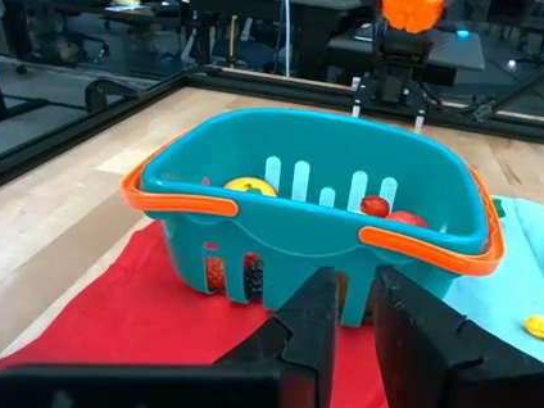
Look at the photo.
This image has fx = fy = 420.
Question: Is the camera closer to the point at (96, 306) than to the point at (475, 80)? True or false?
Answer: true

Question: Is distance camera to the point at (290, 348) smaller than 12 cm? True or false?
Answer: true

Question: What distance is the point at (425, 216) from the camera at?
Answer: The depth is 34 cm.

